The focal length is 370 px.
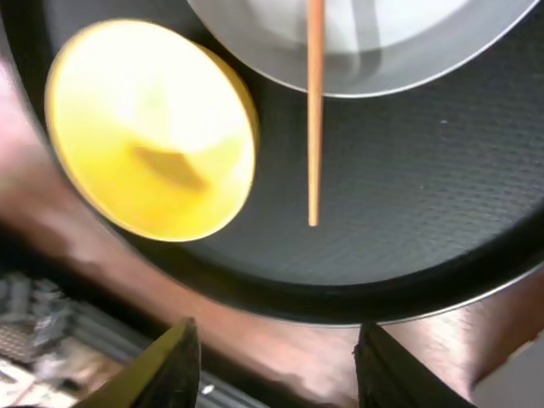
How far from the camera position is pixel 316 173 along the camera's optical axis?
22.9cm

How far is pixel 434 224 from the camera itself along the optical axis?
227mm

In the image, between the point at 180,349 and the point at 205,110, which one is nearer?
the point at 180,349

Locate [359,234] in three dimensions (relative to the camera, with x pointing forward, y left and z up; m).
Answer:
(0.244, -0.058, -0.020)

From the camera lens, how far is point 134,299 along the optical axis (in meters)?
0.338

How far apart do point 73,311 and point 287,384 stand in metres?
0.206

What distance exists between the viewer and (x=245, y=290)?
0.931ft

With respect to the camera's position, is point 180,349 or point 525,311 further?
point 525,311

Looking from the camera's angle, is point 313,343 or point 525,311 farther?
point 313,343

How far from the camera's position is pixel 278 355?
0.321 metres

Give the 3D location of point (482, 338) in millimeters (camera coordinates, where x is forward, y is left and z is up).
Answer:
(258, -149, -95)

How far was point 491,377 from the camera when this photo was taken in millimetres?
266

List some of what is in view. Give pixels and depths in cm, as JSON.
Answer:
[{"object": "chopstick", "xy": [314, 113], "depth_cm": 19.5}]

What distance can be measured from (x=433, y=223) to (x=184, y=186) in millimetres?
165

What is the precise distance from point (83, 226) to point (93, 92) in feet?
0.454

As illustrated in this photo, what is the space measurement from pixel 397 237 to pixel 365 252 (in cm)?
2.4

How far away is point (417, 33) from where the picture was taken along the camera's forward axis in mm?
183

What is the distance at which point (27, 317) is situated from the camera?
345mm
